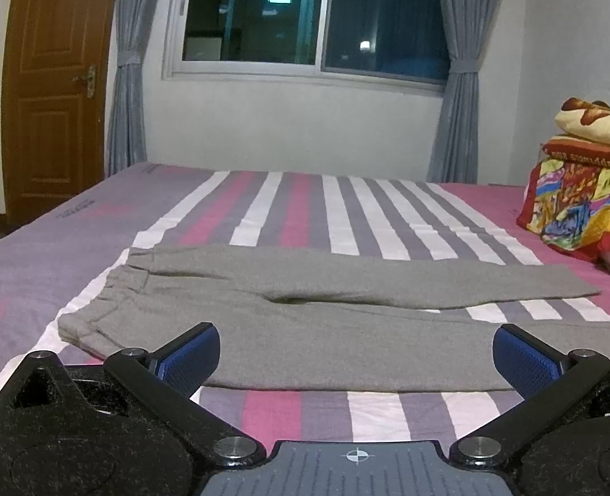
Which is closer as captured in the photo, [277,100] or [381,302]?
[381,302]

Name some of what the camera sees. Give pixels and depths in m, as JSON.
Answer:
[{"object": "striped bed", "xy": [303, 210], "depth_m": 1.058}, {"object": "wooden door", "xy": [57, 76], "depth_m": 1.939}]

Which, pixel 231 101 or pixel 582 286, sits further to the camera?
pixel 231 101

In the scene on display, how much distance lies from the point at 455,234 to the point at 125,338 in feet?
2.46

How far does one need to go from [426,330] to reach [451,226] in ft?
1.80

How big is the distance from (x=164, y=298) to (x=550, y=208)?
0.97 metres

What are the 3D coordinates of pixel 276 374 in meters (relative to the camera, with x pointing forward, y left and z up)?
(0.429, 0.033, -0.135)

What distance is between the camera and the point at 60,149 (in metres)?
2.07

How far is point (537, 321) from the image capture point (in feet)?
1.82

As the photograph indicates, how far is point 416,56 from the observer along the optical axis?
210.5cm

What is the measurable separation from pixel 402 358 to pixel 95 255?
56.1cm

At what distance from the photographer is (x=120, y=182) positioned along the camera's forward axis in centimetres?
122.6

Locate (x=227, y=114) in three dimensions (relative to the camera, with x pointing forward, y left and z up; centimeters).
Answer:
(210.6, 42.8, 70.4)

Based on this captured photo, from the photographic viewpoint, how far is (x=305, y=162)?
2192 mm

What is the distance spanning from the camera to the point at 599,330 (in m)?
0.52

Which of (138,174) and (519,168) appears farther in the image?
(519,168)

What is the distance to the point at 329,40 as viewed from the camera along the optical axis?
6.812ft

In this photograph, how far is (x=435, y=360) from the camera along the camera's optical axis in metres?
0.46
